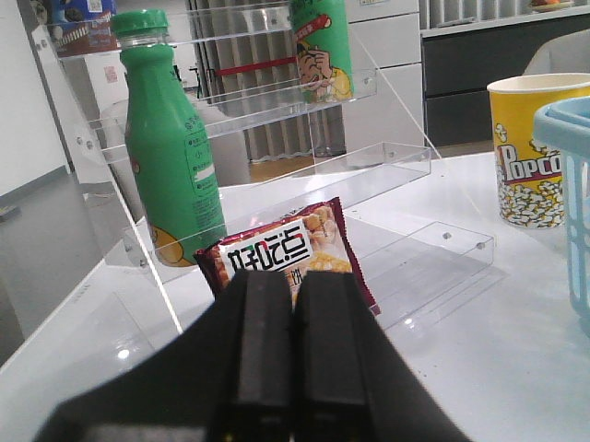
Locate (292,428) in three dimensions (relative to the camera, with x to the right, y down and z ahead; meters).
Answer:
(-0.001, 0.037, 0.073)

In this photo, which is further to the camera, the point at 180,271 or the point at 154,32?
the point at 180,271

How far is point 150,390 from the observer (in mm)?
67

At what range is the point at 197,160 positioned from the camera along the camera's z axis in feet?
1.216

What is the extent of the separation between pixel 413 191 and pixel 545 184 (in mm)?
246

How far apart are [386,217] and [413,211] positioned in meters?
0.043

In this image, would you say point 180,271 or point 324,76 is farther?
point 324,76

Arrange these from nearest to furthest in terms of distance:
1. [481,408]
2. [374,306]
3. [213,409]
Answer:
[213,409]
[481,408]
[374,306]

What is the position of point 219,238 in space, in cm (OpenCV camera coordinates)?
(-6.5, 3.3, 38.9)

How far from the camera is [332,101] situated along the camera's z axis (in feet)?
1.765

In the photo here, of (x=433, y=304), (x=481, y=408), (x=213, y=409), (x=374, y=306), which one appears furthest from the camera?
(x=433, y=304)

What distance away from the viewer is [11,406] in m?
0.404

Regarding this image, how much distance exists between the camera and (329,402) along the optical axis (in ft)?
0.229

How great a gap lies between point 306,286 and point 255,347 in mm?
24

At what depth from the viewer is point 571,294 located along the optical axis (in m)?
0.400

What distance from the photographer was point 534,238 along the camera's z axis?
0.553 metres

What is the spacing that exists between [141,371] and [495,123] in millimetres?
581

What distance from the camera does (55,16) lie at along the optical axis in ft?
1.427

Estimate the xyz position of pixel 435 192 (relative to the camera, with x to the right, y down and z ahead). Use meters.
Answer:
(0.230, -0.013, 0.747)

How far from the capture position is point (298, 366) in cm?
8.1

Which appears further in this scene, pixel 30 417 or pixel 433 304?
pixel 433 304

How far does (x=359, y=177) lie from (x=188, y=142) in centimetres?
19.3

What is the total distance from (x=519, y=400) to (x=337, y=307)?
30.4 cm
